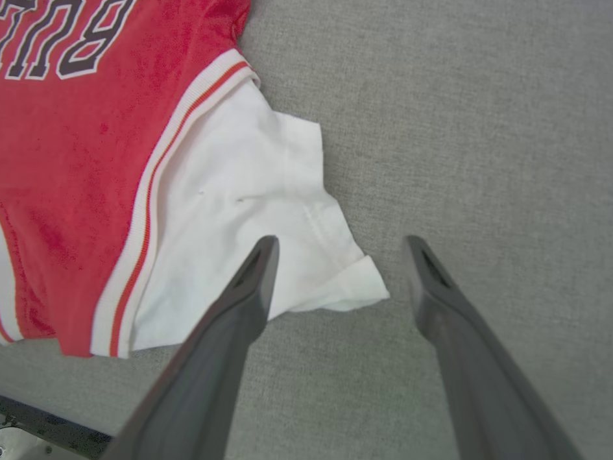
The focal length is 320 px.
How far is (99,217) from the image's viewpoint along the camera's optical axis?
171 millimetres

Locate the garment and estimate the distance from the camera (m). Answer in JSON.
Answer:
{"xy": [52, 146], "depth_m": 0.179}

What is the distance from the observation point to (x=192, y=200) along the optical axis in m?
0.160

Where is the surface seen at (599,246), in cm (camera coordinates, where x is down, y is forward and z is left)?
(0.9, 14.6, -14.9)

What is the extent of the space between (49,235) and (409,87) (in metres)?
0.204

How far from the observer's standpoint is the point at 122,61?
0.182 metres

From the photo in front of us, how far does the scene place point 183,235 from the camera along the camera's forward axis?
0.158 meters

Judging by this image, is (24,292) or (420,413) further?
(24,292)

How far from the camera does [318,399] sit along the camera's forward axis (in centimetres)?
15.1

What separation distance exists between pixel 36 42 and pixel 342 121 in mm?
187

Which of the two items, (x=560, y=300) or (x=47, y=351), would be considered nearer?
(x=560, y=300)

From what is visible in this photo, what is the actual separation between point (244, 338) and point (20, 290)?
0.158 metres

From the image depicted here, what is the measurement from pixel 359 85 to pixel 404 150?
0.146 ft

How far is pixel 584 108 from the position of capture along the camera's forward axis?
0.524 feet

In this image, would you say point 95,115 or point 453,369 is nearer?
point 453,369

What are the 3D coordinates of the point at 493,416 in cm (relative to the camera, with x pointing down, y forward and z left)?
(3.5, 5.5, -3.5)

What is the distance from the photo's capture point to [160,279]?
157 mm

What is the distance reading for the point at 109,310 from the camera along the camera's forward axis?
0.160 m
